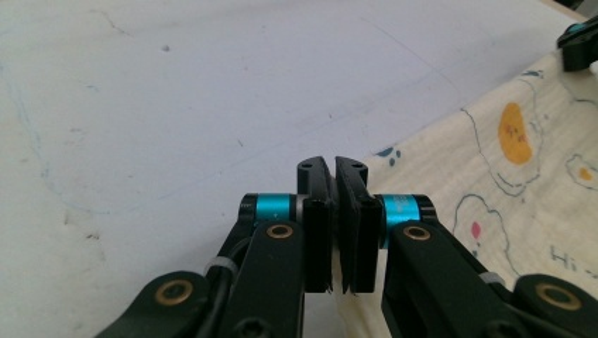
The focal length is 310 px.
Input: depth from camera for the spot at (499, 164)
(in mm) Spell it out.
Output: two hundred six millimetres
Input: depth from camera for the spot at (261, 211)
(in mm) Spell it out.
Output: eighty-three millimetres
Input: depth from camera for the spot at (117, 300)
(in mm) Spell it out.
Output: one hundred nineteen millimetres
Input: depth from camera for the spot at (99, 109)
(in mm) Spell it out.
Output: one hundred seventy-four millimetres
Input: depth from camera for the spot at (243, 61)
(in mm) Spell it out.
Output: two hundred twenty-five millimetres
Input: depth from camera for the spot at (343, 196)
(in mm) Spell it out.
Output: ninety millimetres
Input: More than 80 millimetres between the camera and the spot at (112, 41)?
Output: yep
